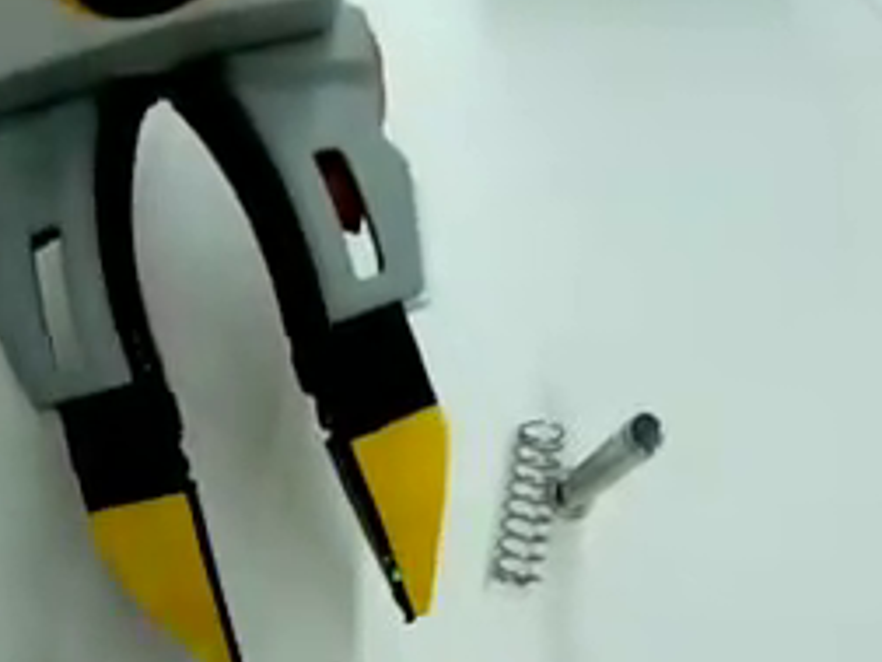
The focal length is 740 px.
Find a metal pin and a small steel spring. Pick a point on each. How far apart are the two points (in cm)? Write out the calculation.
Metal pin: pixel (638, 439), depth ≈ 17.6 cm
Small steel spring: pixel (537, 450), depth ≈ 23.1 cm
Gap across the image ≈ 1.5 cm
Depth gap = 23.1 - 17.6 = 5.5 cm
Distance = √(gap across the image² + depth gap²) = √(1.5² + 5.5²) = 5.7 cm
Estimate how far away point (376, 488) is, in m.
0.15
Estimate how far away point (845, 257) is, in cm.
29.0
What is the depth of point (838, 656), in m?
0.21
